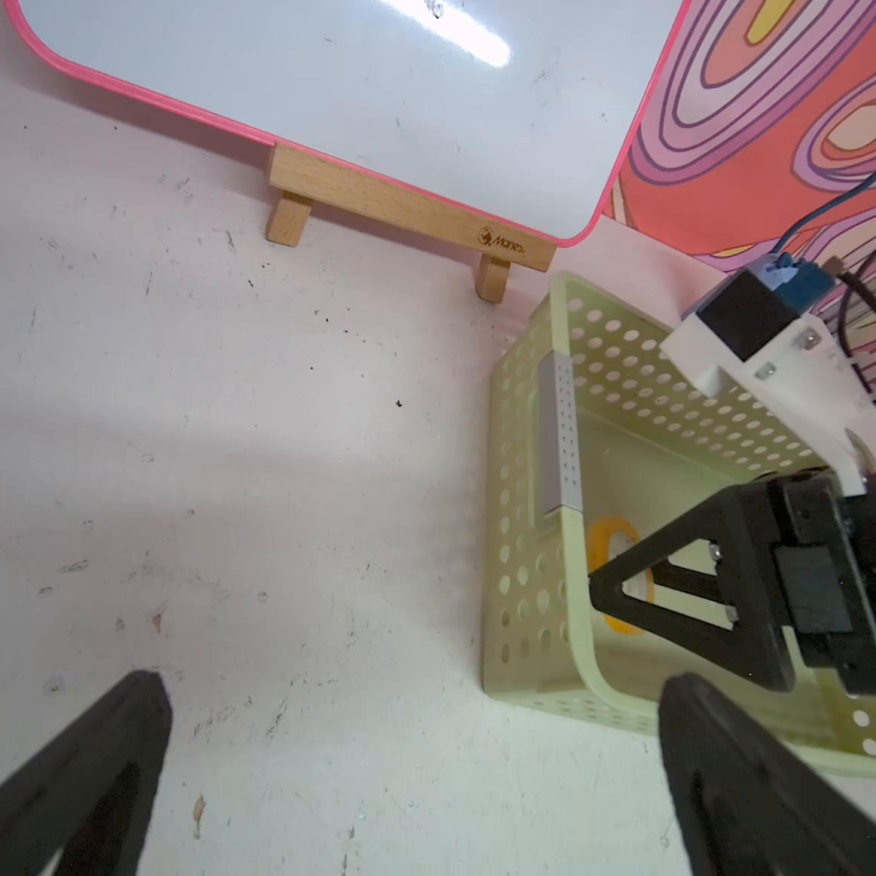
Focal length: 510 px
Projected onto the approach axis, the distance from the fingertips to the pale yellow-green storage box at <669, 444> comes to 27.4 cm.
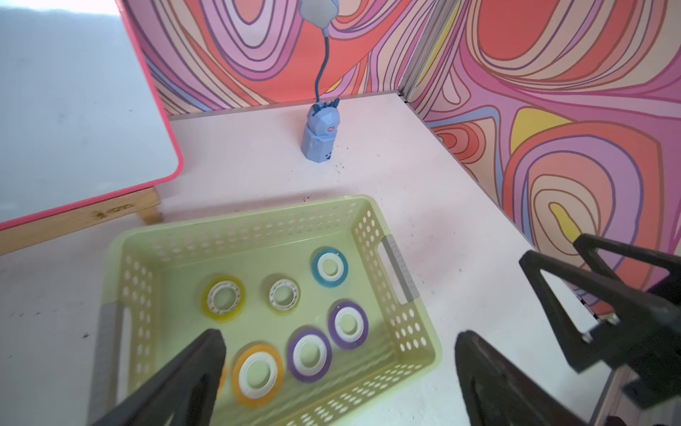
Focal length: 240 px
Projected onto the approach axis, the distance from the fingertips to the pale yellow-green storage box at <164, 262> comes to 16.4 cm.
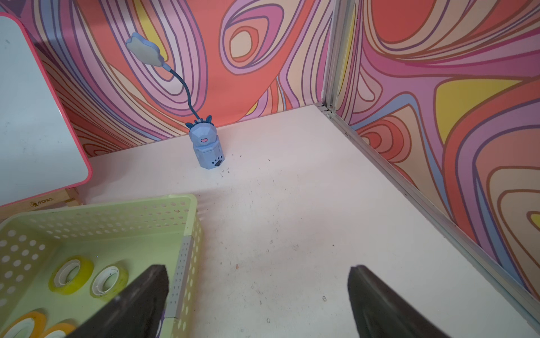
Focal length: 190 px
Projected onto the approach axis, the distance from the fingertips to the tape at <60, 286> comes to 11.5 cm.
